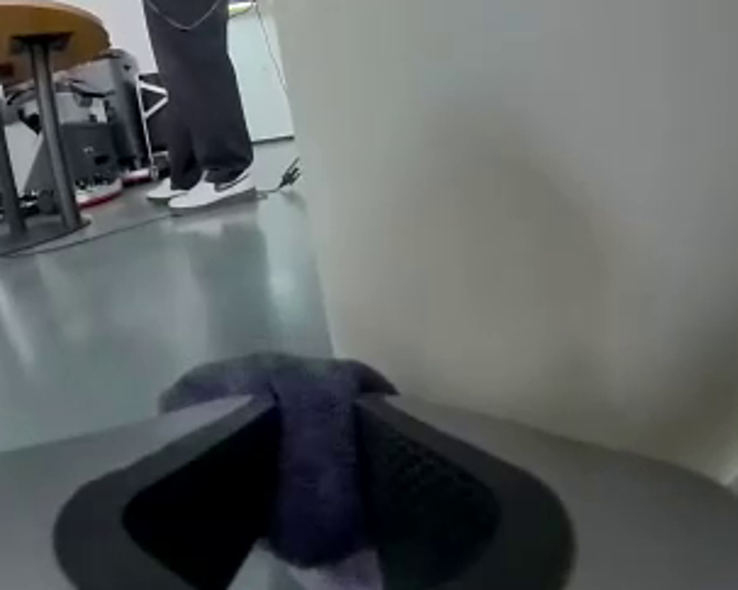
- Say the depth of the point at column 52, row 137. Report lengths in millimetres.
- 928 mm.
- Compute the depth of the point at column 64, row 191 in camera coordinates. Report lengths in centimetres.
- 102.1 cm.
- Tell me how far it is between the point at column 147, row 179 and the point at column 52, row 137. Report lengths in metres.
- 1.380 m.
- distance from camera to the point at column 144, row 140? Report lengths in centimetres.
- 210.6 cm.
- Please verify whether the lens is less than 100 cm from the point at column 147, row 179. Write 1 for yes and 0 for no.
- 0
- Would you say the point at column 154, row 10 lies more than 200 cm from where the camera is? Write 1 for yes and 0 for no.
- 0
